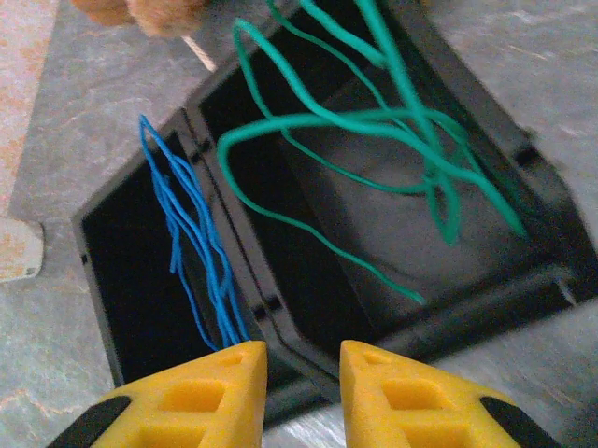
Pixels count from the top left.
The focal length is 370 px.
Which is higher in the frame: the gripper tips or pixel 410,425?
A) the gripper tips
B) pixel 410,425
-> A
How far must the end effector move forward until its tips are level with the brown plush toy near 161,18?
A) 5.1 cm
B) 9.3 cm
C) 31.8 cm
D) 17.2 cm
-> D
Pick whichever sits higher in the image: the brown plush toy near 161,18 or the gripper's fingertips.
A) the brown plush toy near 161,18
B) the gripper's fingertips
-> A
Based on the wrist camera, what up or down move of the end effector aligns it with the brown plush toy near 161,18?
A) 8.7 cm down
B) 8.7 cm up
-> B
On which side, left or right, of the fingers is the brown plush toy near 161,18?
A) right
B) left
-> B
